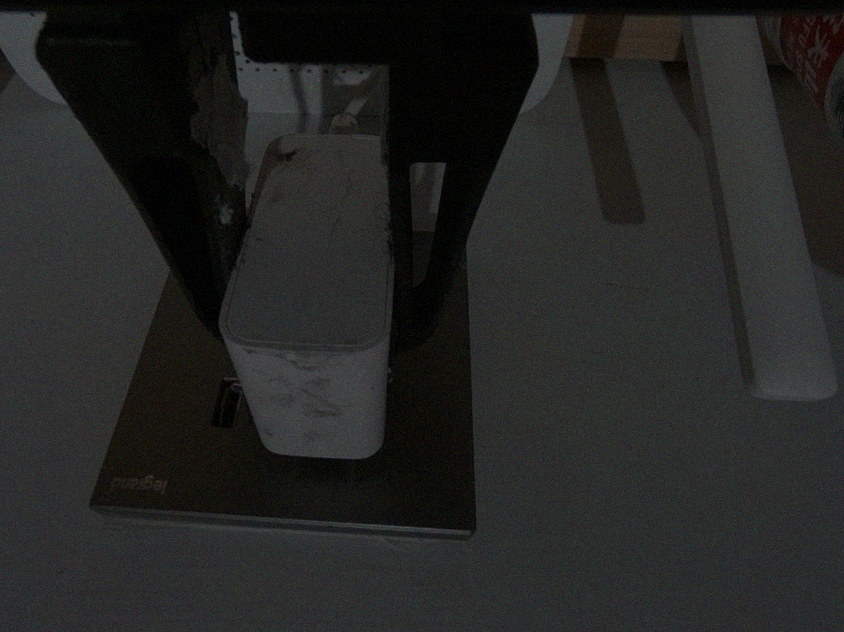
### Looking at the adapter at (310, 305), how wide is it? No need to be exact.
30 millimeters

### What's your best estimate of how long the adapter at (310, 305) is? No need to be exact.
71 millimeters

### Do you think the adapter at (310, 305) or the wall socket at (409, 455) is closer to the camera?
the adapter

